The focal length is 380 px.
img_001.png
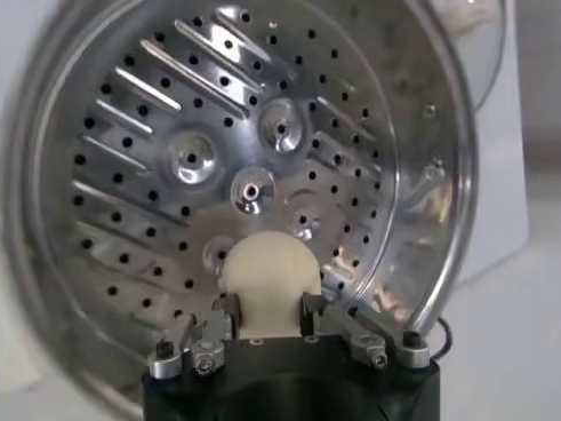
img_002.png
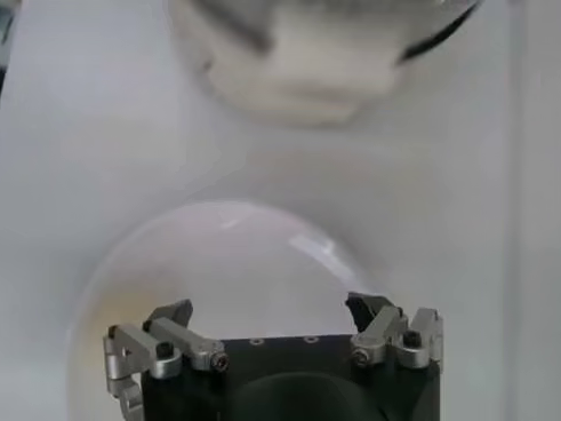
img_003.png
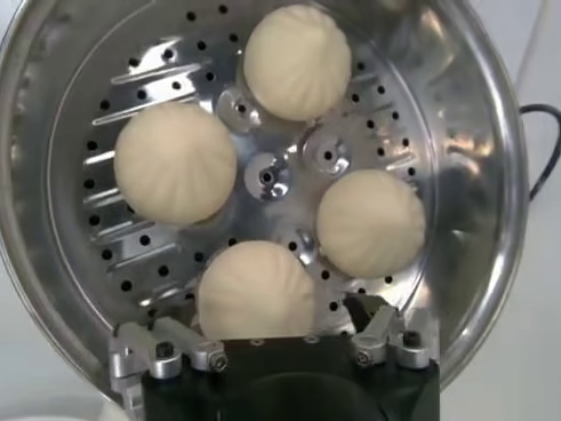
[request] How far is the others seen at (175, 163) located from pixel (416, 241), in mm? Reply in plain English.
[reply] Close to 153mm.
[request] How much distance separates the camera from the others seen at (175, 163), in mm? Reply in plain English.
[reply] Around 202mm.
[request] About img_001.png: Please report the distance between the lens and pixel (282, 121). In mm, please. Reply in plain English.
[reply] Estimated at 284mm.
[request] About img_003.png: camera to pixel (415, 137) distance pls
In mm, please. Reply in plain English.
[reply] About 292mm.
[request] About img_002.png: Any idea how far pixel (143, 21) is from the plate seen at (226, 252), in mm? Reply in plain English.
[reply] Close to 280mm.
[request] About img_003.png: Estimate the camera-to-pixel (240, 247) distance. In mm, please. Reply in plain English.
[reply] It's 249mm away.
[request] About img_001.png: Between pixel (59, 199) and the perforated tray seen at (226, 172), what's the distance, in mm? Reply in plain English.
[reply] roughly 109mm
